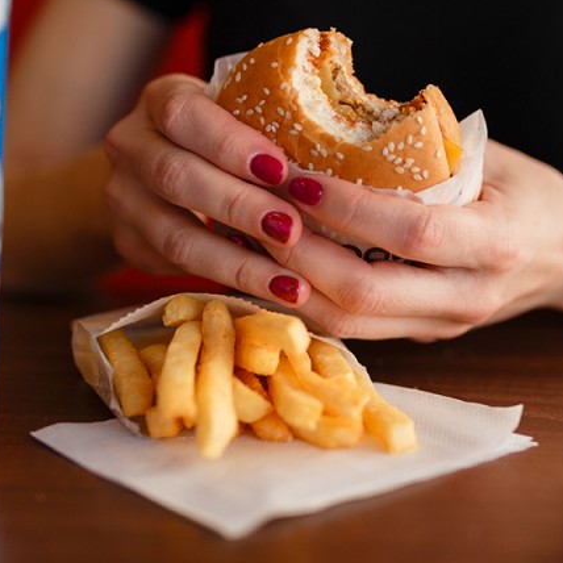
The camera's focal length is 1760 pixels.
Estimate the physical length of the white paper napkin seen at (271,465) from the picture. ~7 in
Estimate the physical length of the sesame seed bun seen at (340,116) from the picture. ~4 in
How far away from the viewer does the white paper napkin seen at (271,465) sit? ~25 in
